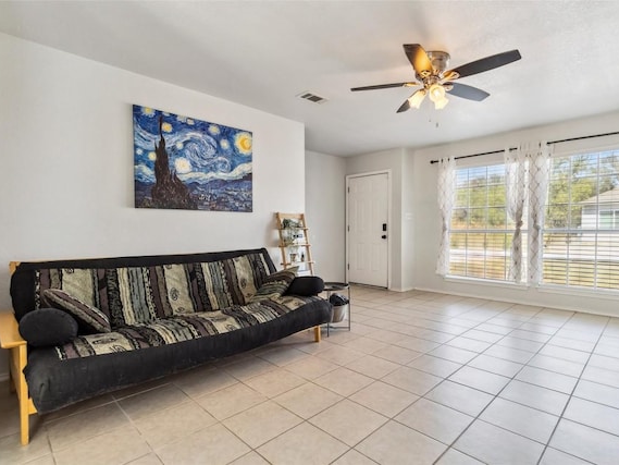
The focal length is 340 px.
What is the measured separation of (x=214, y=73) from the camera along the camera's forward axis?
2.94m

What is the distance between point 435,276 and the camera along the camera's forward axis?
5532 mm

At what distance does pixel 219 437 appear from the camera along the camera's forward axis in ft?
5.86

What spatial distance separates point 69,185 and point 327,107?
8.23 feet

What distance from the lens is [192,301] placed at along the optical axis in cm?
287

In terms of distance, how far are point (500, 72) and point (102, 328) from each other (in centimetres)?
358

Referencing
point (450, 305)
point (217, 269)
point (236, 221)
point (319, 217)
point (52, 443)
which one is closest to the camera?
point (52, 443)

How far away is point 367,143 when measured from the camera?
5.28 meters

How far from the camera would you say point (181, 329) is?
7.39 feet

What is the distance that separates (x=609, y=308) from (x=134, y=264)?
204 inches

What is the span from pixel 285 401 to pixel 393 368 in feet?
2.96

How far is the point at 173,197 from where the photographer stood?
319 centimetres

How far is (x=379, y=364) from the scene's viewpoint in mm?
2652

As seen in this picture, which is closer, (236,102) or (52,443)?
(52,443)

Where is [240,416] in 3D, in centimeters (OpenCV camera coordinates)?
(-39, 106, 197)

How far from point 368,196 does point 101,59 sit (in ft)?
14.3

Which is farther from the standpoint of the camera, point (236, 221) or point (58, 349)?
point (236, 221)

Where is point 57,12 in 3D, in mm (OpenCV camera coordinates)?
(-1581, -1379, 2181)

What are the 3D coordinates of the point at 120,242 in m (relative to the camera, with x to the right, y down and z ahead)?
(-1.59, 0.08, 2.91)

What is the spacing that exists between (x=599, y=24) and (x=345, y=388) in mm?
2898

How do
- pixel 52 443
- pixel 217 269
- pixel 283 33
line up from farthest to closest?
1. pixel 217 269
2. pixel 283 33
3. pixel 52 443

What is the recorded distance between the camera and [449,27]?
219cm

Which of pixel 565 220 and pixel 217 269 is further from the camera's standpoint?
pixel 565 220
